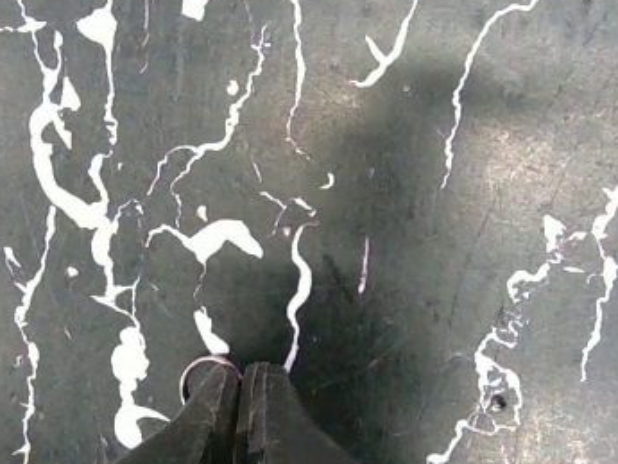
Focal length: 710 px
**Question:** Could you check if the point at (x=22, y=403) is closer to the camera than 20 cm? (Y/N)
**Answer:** Y.

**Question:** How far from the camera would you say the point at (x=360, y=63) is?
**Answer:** Around 14.2 cm.

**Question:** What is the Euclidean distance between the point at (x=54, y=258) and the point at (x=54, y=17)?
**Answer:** Around 5.1 cm.

